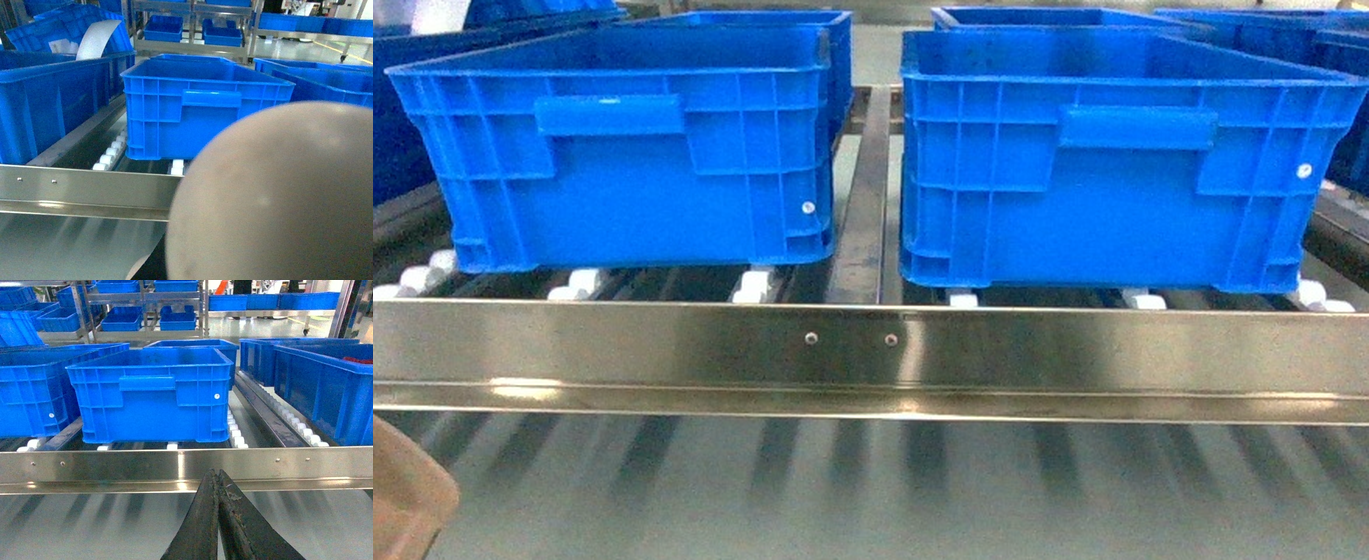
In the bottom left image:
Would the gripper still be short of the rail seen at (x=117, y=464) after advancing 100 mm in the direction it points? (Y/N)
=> Y
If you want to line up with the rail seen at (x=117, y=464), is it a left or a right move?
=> left
